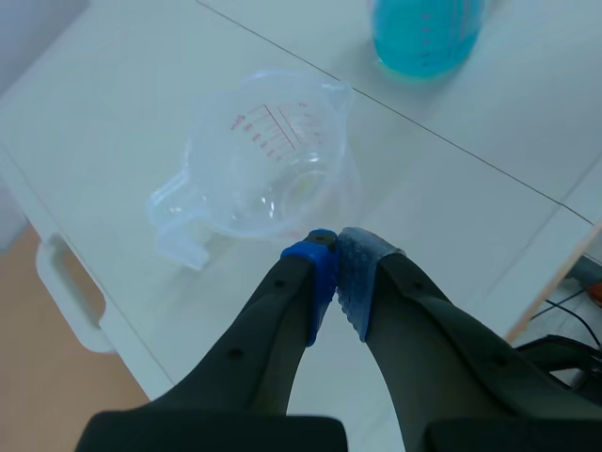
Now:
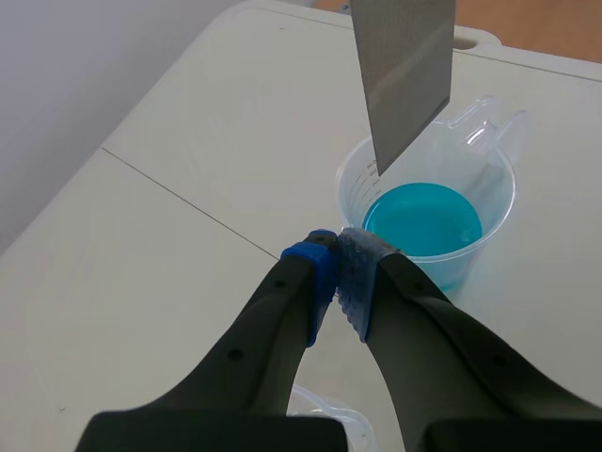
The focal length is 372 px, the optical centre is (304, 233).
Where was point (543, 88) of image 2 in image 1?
out of view
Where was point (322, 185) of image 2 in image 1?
out of view
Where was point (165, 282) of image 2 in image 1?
[182, 78]
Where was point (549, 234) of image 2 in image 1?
[553, 29]
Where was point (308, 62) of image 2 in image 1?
out of view
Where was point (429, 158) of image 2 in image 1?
out of view
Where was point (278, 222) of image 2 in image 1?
[294, 25]
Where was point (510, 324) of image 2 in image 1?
[496, 103]
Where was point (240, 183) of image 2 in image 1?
out of view
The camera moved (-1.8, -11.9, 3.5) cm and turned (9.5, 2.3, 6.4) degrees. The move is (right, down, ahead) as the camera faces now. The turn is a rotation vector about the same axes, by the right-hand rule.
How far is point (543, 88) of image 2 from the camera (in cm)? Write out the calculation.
In image 1: out of view, so can't triangulate
Depth ≈ 30.5 cm
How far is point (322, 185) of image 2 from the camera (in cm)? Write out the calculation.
In image 1: out of view, so can't triangulate
Depth ≈ 32.8 cm
